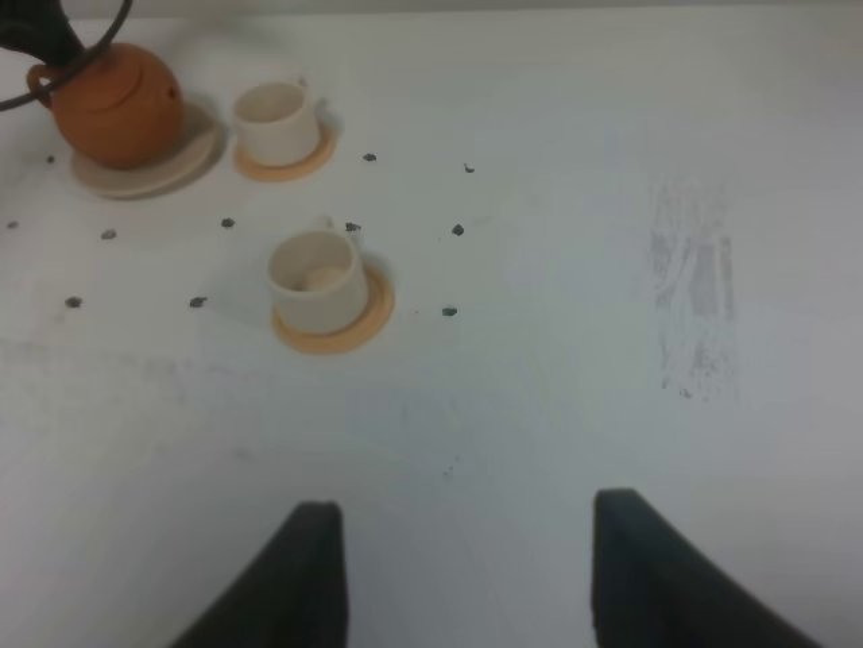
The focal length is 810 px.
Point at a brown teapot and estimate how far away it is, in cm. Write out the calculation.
Pixel: (117, 114)
Edges: (74, 148), (171, 73)
Size in the image = sqrt((171 - 74)^2 + (148 - 73)^2) = 123 px
Actual size ≈ 8.2 cm
Distance = focal length * actual size / size in the image = 810 * 8.2 / 123 = 54.0 cm
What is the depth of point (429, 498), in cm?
40.2
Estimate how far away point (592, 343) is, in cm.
45.3
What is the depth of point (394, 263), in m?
0.512
